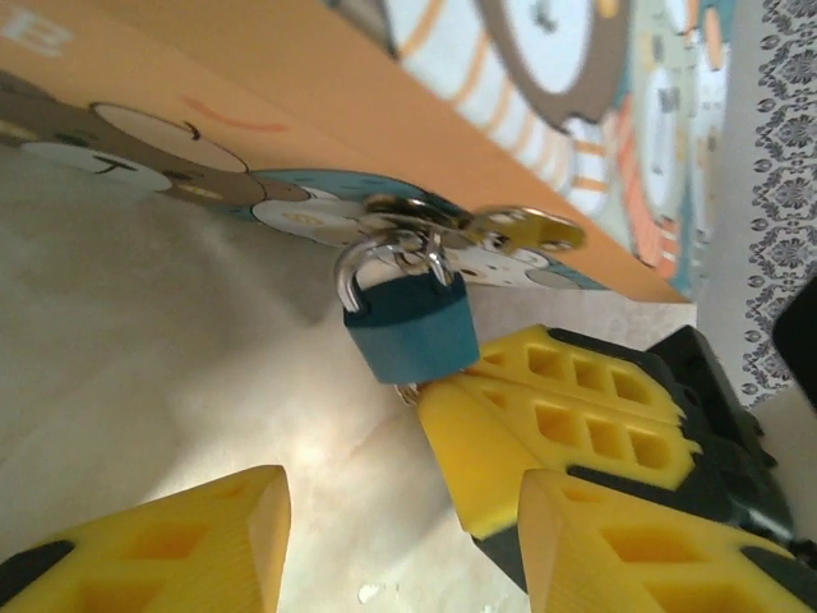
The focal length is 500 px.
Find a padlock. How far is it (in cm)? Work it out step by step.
Pixel: (410, 325)
Edge pixels: (344, 319), (465, 292)
Apparent size = sqrt((465 - 344)**2 + (319 - 292)**2) = 124 px
Physical size ~ 2.5 cm
Distance = focal length * physical size / apparent size = 500 * 2.5 / 124 = 10.1 cm
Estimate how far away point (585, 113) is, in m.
0.062
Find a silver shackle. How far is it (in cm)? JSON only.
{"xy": [398, 243], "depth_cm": 9.3}
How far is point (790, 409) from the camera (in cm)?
14.1
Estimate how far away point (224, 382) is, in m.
0.106
